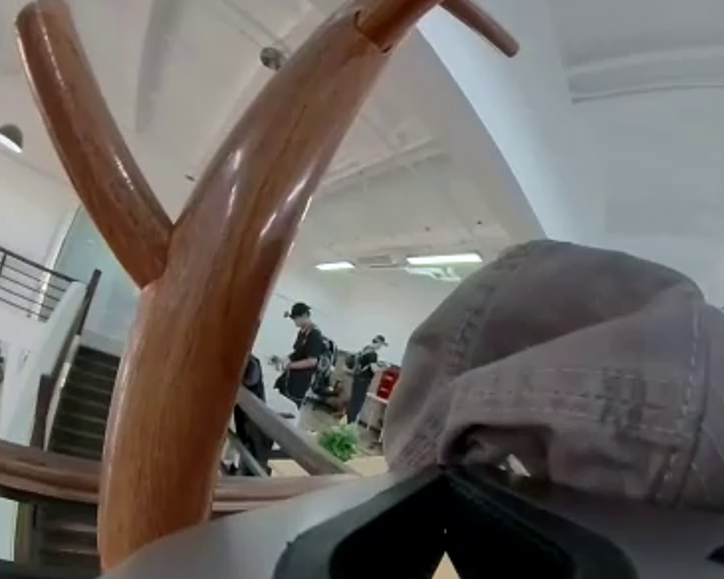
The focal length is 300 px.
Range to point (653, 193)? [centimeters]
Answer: 181.7 centimeters
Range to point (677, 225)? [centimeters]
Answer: 187.5 centimeters
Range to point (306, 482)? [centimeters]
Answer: 61.7 centimeters
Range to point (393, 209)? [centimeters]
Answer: 411.6 centimeters
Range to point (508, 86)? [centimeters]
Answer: 105.5 centimeters
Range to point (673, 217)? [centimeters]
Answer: 184.4 centimeters
